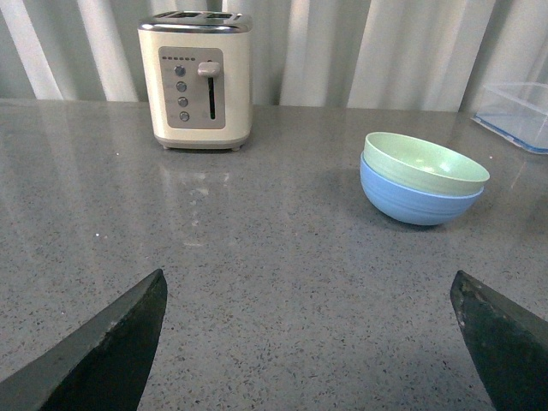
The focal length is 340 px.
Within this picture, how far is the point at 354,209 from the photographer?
41.7 centimetres

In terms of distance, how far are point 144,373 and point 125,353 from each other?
0.045 ft

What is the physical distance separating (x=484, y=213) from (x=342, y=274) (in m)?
0.227

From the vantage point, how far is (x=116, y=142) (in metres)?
0.575

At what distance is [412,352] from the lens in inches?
9.87

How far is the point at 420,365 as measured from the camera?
0.242 metres

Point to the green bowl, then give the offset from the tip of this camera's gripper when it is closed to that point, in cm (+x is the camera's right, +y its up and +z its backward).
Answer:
(425, 162), offset (18.5, 8.3, -33.3)

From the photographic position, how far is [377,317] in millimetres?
277

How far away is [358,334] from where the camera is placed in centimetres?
26.3

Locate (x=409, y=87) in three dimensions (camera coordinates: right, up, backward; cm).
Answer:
(30.6, 27.7, -76.5)

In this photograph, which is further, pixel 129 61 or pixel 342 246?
pixel 129 61

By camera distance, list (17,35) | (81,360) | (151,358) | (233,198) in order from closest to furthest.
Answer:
(81,360), (151,358), (233,198), (17,35)

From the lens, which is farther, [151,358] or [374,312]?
[374,312]

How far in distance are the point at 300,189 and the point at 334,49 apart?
1.371ft

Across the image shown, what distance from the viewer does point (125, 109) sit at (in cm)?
73.5

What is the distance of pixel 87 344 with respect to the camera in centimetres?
6.9

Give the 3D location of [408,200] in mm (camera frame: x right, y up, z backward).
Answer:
(134, 10, -339)

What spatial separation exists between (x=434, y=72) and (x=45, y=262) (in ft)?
2.611
